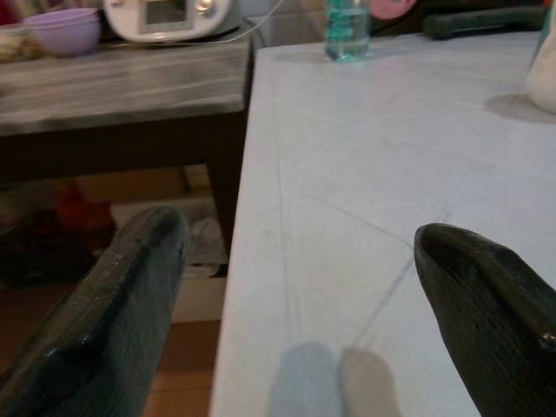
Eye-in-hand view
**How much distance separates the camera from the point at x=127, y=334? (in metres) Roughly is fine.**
0.06 metres

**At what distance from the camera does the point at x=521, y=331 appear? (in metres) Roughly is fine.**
0.06 metres

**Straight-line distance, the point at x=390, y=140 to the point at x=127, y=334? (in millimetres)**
250 millimetres

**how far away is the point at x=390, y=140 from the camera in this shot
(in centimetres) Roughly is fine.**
27 centimetres

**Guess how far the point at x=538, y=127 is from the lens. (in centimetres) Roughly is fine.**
27 centimetres

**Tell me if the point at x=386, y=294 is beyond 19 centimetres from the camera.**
No

